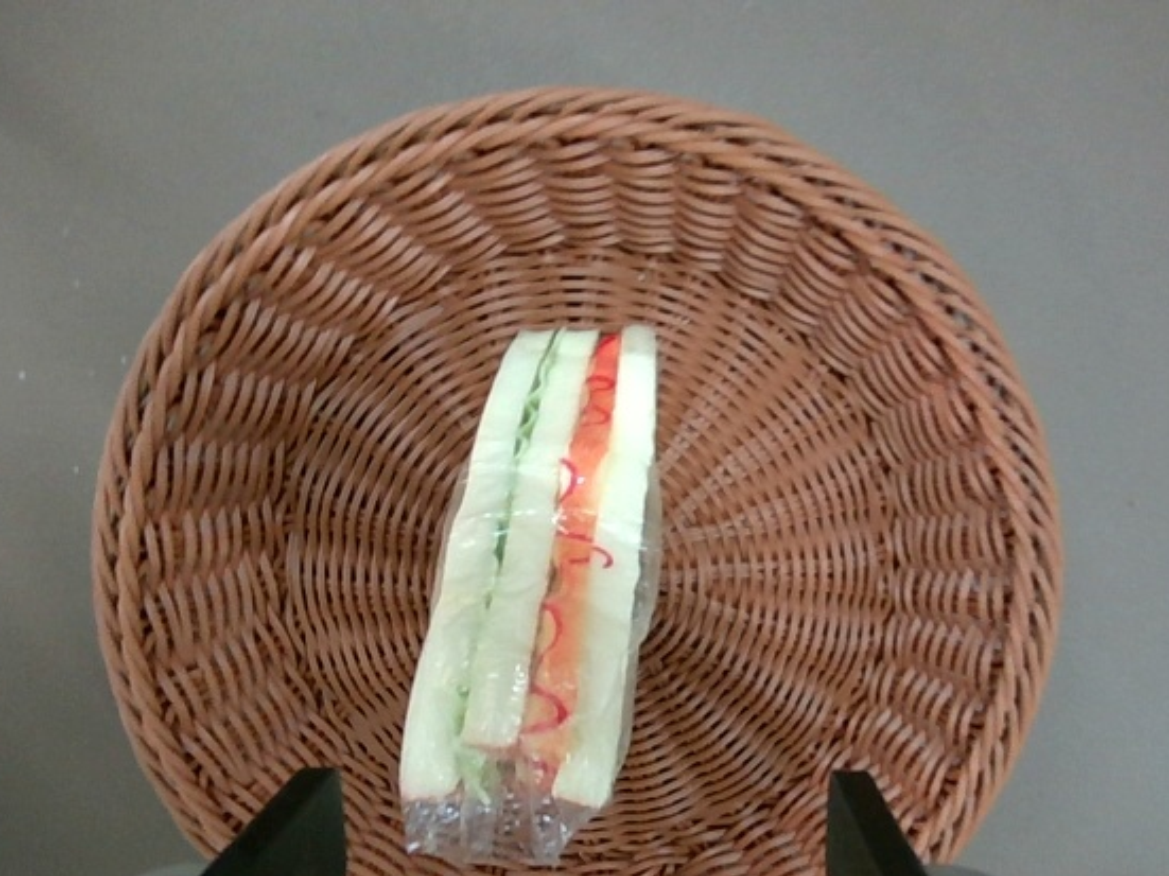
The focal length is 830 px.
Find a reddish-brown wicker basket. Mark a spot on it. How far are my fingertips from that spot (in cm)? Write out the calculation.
Where the fingertips would meet: pixel (591, 783), depth ≈ 16.3 cm
Reddish-brown wicker basket: pixel (247, 425), depth ≈ 26.5 cm
Forward = object depth - fingertip depth = 26.5 - 16.3 = 10.2 cm
Right of the fingertips ≈ -11.9 cm
Down from the fingertips ≈ -8.3 cm
Total distance = √(forward² + right² + down²) = √(10.2² + (-11.9)² + (-8.3)²) = 17.7 cm
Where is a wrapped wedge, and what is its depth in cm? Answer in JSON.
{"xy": [537, 584], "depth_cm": 20.3}
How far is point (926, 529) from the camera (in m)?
0.28
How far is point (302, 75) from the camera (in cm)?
27.6
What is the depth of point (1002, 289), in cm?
29.3
